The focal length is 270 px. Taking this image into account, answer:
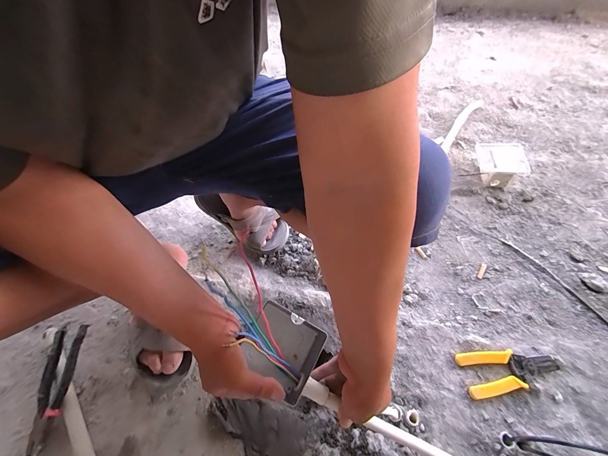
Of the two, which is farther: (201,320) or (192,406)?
(192,406)

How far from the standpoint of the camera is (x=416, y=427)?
0.411 meters

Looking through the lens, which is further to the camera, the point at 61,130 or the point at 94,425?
the point at 94,425

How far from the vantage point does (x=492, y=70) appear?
104.3 centimetres

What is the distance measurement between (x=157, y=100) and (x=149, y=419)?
48.0 centimetres

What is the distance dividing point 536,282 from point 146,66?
69.7 centimetres

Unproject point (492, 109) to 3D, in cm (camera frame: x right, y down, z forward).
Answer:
(63.0, -39.7, 90.9)

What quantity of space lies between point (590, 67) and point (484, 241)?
3.218 feet

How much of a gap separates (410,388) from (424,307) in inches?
5.87

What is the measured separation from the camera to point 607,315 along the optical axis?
481 mm

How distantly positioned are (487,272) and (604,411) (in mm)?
248

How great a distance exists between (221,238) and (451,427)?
56.2cm

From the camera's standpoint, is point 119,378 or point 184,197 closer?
point 119,378

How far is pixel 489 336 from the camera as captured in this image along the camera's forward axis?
47.7cm

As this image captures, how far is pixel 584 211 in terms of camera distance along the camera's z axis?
2.070 feet

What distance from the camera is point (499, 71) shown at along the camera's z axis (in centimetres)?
103.9

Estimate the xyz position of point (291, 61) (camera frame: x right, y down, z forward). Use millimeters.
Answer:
(-7, -96, 158)

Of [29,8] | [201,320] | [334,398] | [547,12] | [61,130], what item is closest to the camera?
[29,8]

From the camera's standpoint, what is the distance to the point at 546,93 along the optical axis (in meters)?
0.934

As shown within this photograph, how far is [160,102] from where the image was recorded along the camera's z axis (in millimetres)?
197

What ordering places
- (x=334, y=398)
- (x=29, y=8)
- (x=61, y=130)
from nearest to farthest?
(x=29, y=8) → (x=61, y=130) → (x=334, y=398)

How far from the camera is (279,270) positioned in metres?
0.596

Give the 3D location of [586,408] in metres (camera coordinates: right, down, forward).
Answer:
(0.424, 0.272, 0.409)
